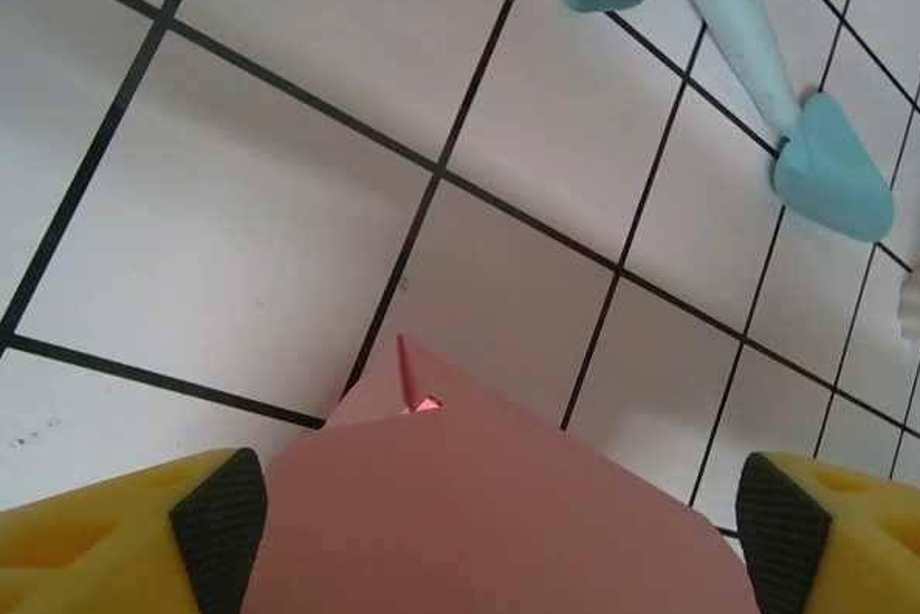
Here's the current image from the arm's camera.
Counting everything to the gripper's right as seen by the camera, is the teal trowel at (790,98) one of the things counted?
yes

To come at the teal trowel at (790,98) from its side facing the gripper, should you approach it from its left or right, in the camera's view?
left

